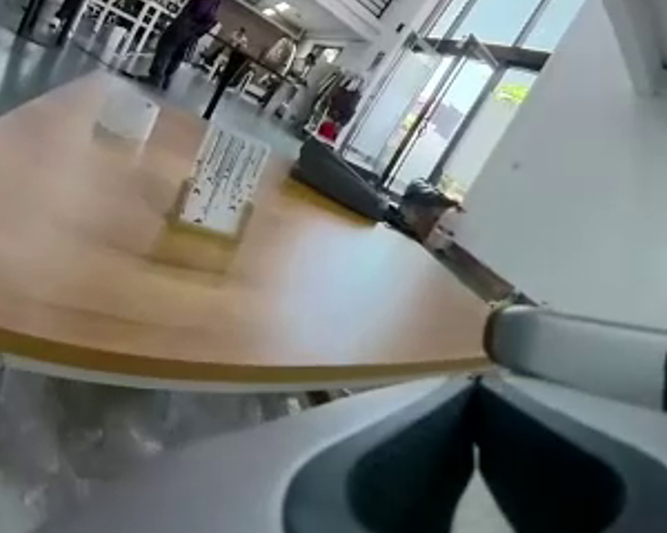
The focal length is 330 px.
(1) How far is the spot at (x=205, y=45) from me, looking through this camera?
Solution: Around 554.1 centimetres
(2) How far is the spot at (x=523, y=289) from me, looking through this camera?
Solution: Around 269.4 centimetres
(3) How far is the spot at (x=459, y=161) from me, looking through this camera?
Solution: Around 402.7 centimetres
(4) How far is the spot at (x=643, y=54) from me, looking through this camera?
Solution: Around 143.8 centimetres
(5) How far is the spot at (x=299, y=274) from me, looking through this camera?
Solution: Around 52.2 centimetres
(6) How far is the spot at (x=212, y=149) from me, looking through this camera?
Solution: Around 45.5 centimetres
